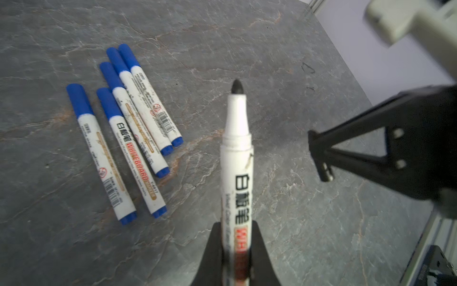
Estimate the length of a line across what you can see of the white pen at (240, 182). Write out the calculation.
Physical size ≈ 1.2 cm
Edges: (221, 182), (253, 182)
Apparent size = 253 − 221 = 32 px
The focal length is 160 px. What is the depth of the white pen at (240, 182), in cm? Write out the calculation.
Depth = focal length × physical size ÷ apparent size = 160 × 1.2 ÷ 32 = 6.0 cm
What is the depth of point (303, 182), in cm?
25.1
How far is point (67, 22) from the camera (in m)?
0.192
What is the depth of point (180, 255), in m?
0.153
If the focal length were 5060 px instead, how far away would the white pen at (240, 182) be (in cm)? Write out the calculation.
Depth = focal length × physical size ÷ apparent size = 5060 × 1.2 ÷ 32 = 189.8 cm
